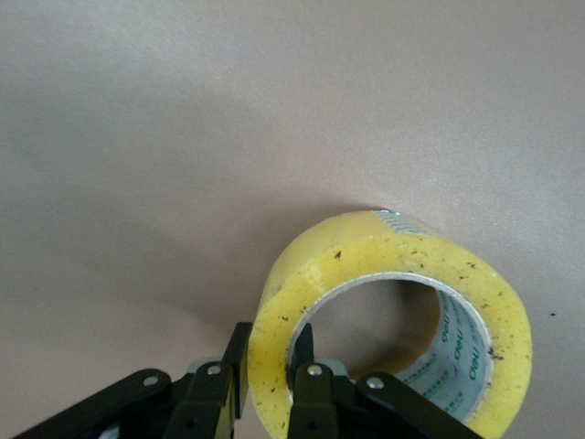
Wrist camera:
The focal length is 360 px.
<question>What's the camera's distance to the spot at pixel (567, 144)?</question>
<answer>Approximately 0.171 meters.</answer>
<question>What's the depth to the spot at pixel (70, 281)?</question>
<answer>Approximately 0.187 meters.</answer>
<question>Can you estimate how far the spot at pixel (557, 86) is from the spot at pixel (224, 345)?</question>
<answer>Approximately 0.210 meters.</answer>
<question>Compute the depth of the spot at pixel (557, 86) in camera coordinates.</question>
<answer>Approximately 0.165 meters.</answer>
